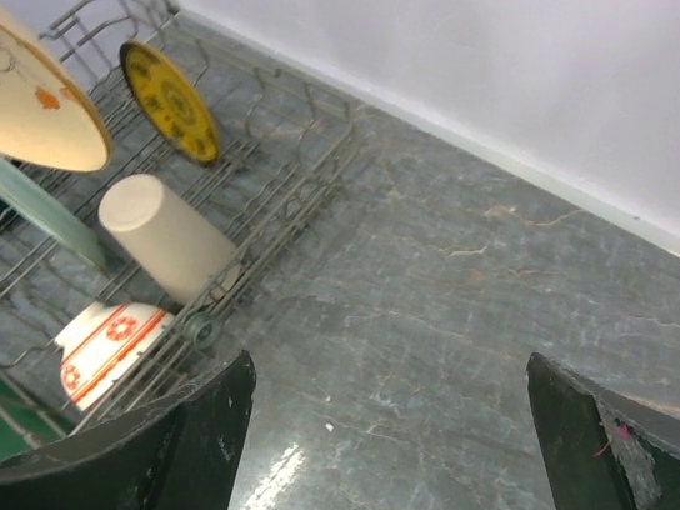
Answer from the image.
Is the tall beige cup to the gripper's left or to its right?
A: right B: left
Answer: B
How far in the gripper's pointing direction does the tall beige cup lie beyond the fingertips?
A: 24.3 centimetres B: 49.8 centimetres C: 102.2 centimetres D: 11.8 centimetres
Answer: A
